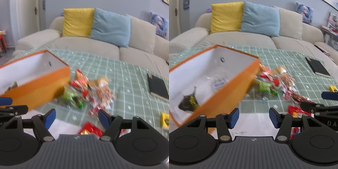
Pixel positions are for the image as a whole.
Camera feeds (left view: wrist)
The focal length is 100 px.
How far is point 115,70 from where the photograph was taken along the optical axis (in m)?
0.544

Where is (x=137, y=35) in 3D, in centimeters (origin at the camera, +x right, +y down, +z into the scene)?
(60.2, -54.3, 87.4)

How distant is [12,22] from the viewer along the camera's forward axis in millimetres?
1403

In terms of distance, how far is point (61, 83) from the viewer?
0.332 metres

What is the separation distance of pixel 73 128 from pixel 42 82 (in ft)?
0.554

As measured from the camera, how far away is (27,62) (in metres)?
0.392

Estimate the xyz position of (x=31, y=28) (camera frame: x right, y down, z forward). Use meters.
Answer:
(-1.467, -1.619, 2.118)

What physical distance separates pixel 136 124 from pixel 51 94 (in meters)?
0.301

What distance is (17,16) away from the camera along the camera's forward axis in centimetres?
144.1

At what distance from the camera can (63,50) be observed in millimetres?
714

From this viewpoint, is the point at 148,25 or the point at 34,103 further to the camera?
the point at 148,25

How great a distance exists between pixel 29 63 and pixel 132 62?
67.1cm

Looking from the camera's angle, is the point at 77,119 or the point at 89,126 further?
the point at 77,119

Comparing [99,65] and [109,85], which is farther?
[99,65]

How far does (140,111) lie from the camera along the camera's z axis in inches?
13.07

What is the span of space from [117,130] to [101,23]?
1083 mm

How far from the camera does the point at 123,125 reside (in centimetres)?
8.2
